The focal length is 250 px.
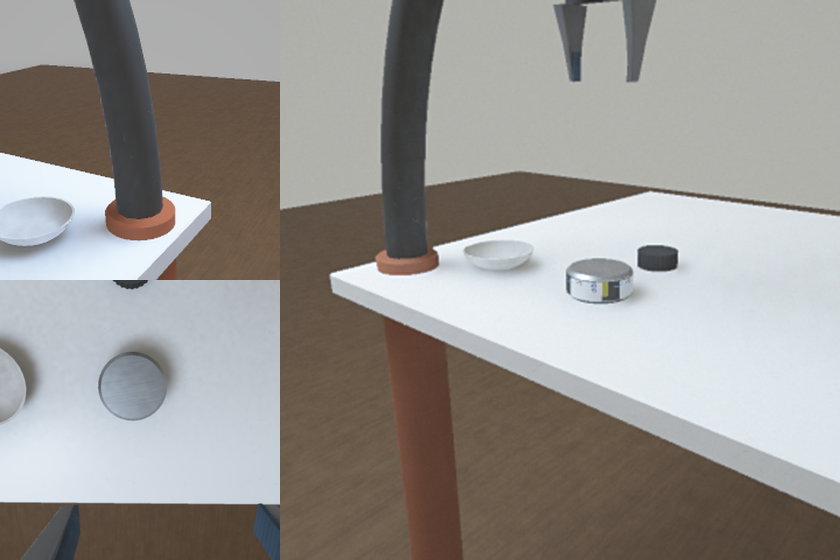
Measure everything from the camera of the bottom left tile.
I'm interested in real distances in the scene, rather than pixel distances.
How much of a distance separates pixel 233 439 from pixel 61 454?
0.249 meters

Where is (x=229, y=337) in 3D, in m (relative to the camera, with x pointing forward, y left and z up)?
(0.330, -0.116, 0.106)

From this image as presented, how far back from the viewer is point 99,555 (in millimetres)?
1337

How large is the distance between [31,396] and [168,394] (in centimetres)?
18.6

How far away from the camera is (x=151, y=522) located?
1288 millimetres

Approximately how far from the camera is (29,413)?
0.351 m

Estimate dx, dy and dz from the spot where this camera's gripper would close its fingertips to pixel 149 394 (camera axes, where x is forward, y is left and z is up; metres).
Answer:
(0.209, 0.000, 0.071)

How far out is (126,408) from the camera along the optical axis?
0.316 m

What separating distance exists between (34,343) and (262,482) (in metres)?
0.379

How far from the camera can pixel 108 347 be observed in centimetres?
33.0

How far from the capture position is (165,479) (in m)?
0.381

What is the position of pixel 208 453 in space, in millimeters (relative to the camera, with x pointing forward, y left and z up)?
(372, -101, -49)

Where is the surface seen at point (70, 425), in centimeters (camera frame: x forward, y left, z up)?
(35.6, 9.8, -0.7)

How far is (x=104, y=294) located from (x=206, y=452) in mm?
252

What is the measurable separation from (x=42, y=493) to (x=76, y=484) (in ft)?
0.181

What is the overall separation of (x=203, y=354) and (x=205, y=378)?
3.1 cm

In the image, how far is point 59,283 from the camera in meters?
0.309

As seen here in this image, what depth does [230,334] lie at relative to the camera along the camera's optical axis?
0.329 meters

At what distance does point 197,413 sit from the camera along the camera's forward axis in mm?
356
